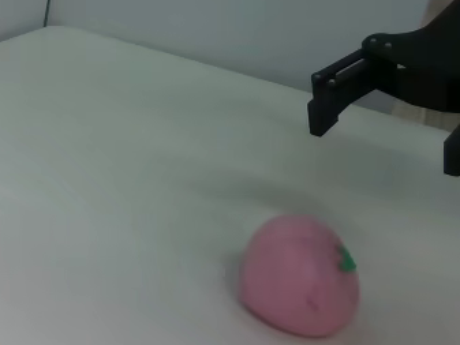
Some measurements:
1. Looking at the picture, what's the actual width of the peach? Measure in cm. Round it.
Close to 6 cm.
